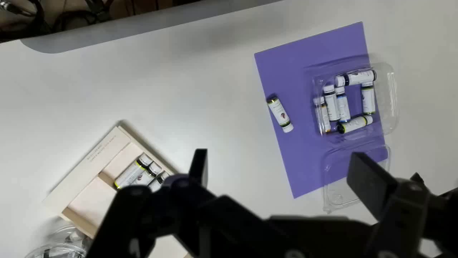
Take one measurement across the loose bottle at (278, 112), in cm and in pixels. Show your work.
True size ≈ 8.6 cm
Edge pixels: (269, 95), (289, 131)
Size in the image = √((289 - 269)² + (131 - 95)²) = 41 px
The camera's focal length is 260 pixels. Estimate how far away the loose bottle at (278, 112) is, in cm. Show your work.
Depth = focal length × true size / size in the image = 260 × 8.6 / 41 = 54.5 cm
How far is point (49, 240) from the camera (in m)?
0.46
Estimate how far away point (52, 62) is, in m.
0.44
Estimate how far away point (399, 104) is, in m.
0.62
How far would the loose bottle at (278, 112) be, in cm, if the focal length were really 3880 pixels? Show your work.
Depth = focal length × true size / size in the image = 3880 × 8.6 / 41 = 813.9 cm
